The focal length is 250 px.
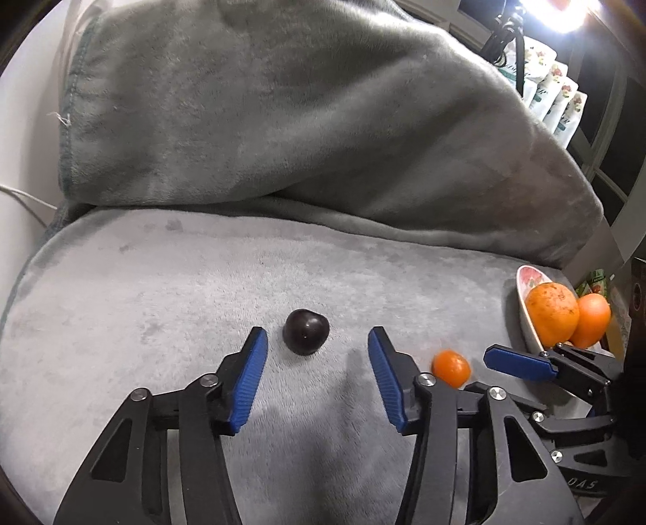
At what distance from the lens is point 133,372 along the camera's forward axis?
0.097 m

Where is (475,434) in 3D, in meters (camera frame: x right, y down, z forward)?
(0.055, 0.058, 0.060)

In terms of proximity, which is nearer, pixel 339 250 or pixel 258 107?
pixel 258 107

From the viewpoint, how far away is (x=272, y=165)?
164 millimetres

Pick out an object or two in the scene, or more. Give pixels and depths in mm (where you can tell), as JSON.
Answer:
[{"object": "grey blanket", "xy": [170, 307], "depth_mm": 130}, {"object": "large orange", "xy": [552, 314]}]

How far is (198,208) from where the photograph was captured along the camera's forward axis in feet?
0.623

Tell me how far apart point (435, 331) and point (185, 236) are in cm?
20.1

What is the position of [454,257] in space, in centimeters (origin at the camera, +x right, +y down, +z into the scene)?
(14.8, -1.2, 24.2)

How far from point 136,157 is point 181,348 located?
0.494 feet

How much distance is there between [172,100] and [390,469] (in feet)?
0.891

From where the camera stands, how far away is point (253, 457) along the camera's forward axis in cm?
9.1

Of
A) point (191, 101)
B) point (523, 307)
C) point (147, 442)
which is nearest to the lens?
point (147, 442)

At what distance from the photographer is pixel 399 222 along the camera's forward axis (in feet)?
0.792

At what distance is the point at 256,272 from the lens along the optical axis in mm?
165

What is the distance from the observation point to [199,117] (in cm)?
13.7

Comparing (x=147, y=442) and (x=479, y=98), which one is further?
(x=479, y=98)

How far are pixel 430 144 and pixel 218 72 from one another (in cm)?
17.8

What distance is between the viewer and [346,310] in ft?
0.535
